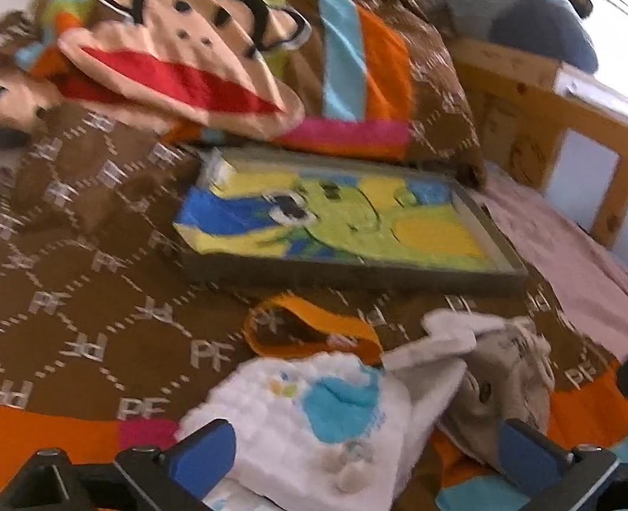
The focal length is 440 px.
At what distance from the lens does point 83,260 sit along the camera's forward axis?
39.0cm

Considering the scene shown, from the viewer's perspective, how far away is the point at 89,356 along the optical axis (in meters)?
0.29

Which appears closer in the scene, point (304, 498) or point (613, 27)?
point (304, 498)

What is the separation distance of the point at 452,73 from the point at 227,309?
1.833 feet

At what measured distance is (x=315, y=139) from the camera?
61.5 cm

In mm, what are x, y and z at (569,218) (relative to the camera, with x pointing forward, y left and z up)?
(636, -418, 73)

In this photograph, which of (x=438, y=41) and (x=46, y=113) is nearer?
(x=46, y=113)

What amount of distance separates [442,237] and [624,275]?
0.27m

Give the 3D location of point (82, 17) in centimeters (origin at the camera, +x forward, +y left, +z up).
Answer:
(48.7, 33.3, 34.4)

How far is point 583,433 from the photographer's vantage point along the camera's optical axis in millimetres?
285

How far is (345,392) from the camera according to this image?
0.26 meters

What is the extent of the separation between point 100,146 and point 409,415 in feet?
1.50

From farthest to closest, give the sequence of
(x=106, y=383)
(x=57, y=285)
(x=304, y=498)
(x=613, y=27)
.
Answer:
(x=613, y=27)
(x=57, y=285)
(x=106, y=383)
(x=304, y=498)

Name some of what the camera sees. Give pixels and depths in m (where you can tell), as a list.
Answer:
- bed (597,241)
- white cloth (304,430): 0.236 m

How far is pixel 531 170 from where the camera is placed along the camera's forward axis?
2.616 ft

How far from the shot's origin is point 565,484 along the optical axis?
0.217 ft

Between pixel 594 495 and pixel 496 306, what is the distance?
38.3 cm

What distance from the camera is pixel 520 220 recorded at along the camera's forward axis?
2.011ft
